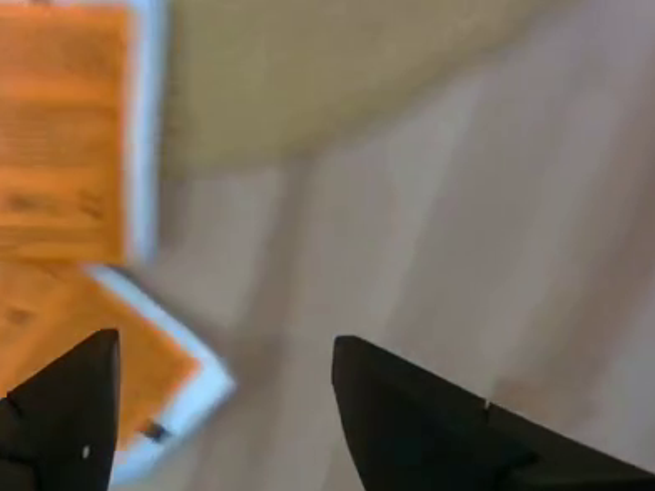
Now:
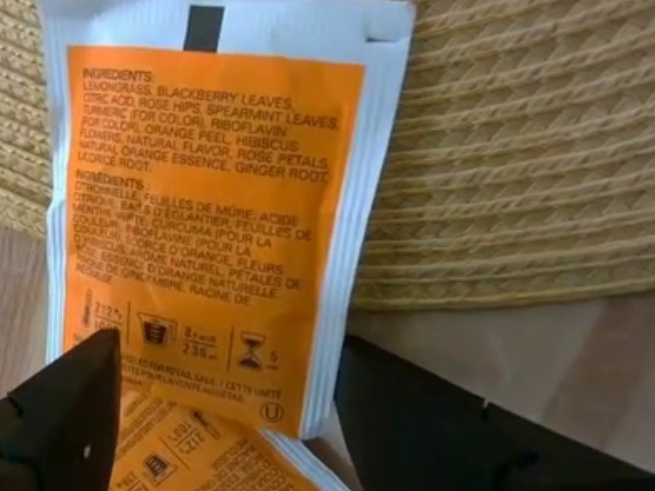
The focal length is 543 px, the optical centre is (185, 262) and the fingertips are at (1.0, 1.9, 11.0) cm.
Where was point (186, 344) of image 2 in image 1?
[38, 208]
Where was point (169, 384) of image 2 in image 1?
[26, 243]
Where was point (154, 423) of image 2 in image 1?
[17, 282]
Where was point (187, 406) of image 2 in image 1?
[41, 261]
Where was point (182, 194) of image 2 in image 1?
[27, 102]
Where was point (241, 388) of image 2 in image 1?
[80, 234]
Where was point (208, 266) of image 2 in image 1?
[50, 151]
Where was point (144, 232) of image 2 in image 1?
[0, 133]
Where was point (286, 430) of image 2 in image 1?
[113, 259]
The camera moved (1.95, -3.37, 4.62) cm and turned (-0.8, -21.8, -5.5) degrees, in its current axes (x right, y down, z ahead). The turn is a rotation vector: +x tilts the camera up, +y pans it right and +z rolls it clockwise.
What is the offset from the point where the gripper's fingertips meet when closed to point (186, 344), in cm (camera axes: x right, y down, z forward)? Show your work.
Same point in image 1: (38, 208)
Lens distortion: small
Without the rotation = (38, 208) rotated by (0.8, 21.8, 5.5) degrees = (254, 198)
Disparity in y = 198 − 344 = -146 px
Pixels from centre = 198 − 262 = -64 px
Depth = (focal length × move down − pixels from centre × move ahead) ÷ disparity = (543 × (-3.37) − (-64) × 4.62) ÷ (-146) = (-1829.91 − (-295.68)) ÷ (-146) = -1534.23 ÷ (-146) = 10.5 cm
Right of the camera = (x − centre x) × depth ÷ focal length = (186 − 185) × 10.5 ÷ 543 = 0.0 cm
Down from the camera = (y − centre y) × depth ÷ focal length = (344 − 262) × 10.5 ÷ 543 = 1.6 cm
Offset = (right, down, depth) − fingertips = (0.0, 1.6, 10.5) − (1.0, 1.9, 11.0) = (-1.0, -0.3, -0.5) cm
Between the fingers? yes
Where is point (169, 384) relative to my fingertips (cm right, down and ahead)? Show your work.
Same point in image 1: (26, 243)
Lens distortion: small
Without the rotation = (26, 243) rotated by (0.8, 21.8, 5.5) degrees = (240, 231)
Disparity in y = 231 − 384 = -153 px
Pixels from centre = 231 − 262 = -31 px
Depth = (focal length × move down − pixels from centre × move ahead) ÷ disparity = (543 × (-3.37) − (-31) × 4.62) ÷ (-153) = (-1829.91 − (-143.22)) ÷ (-153) = -1686.69 ÷ (-153) = 11.0 cm
Right of the camera = (x − centre x) × depth ÷ focal length = (169 − 185) × 11.0 ÷ 543 = -0.3 cm
Down from the camera = (y − centre y) × depth ÷ focal length = (384 − 262) × 11.0 ÷ 543 = 2.5 cm
Offset = (right, down, depth) − fingertips = (-0.3, 2.5, 11.0) − (1.0, 1.9, 11.0) = (-1.3, 0.6, 0.0) cm
Between the fingers? yes
